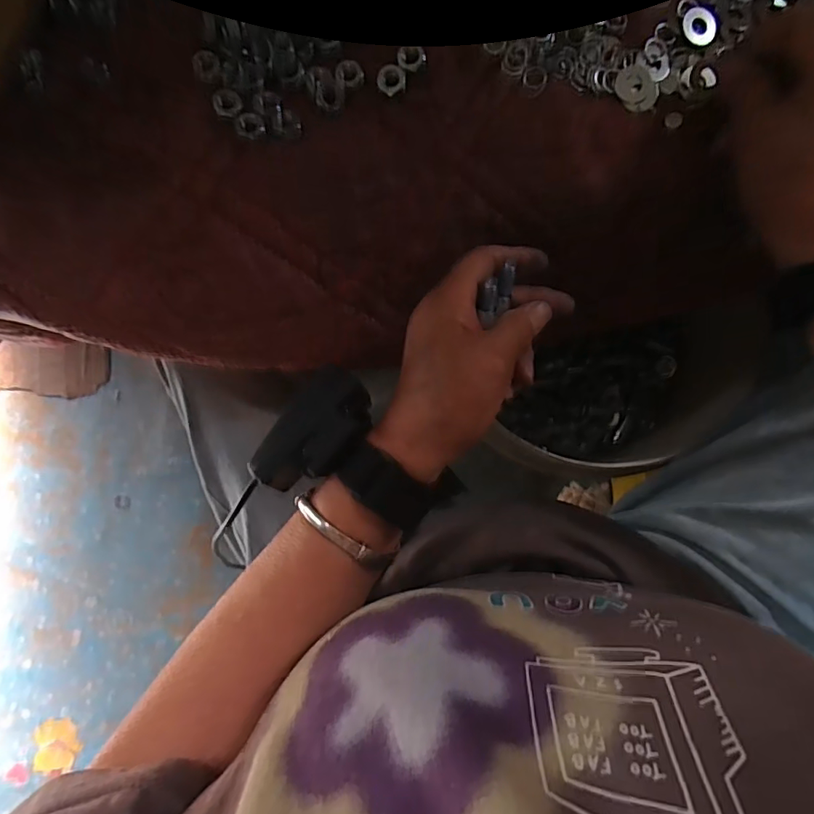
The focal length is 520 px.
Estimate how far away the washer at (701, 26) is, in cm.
31.0
